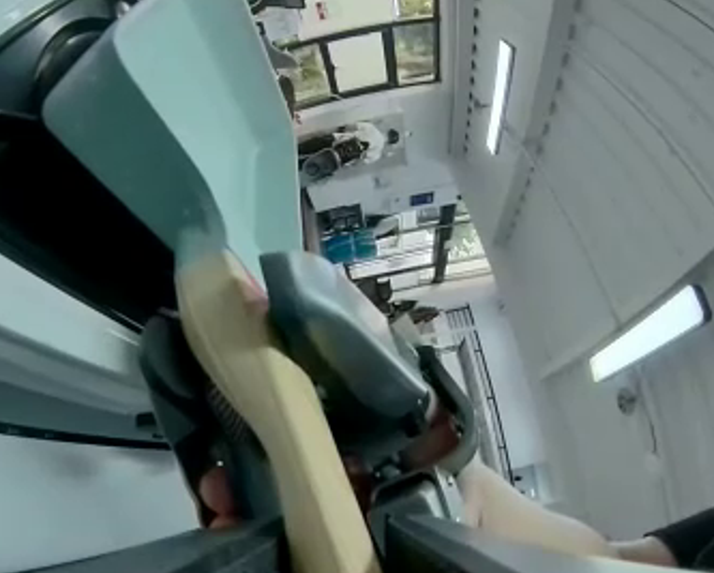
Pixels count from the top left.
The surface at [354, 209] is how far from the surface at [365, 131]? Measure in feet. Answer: About 5.1 feet.
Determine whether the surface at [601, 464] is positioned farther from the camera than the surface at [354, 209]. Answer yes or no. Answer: No.
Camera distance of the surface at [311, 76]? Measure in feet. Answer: About 13.2 feet.
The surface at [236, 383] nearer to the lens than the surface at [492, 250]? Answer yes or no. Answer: Yes.
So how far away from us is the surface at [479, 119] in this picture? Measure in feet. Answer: About 13.3 feet.
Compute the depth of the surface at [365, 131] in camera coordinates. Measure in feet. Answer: About 11.8 feet.
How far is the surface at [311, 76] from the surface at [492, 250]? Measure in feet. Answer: About 10.6 feet.
